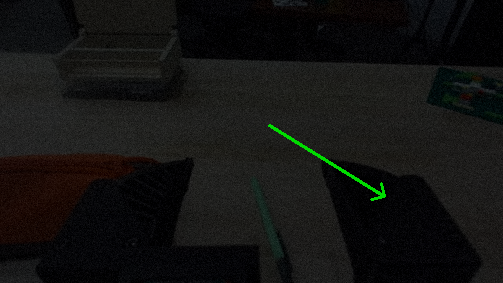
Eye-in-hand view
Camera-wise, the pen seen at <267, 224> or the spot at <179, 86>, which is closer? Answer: the pen seen at <267, 224>
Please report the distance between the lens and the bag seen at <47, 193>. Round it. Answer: 27 centimetres
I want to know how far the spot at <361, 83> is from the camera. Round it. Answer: 57 centimetres
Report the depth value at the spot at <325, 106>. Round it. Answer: 50 centimetres
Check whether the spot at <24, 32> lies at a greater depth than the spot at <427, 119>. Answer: yes
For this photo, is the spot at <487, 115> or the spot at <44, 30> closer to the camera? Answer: the spot at <487, 115>
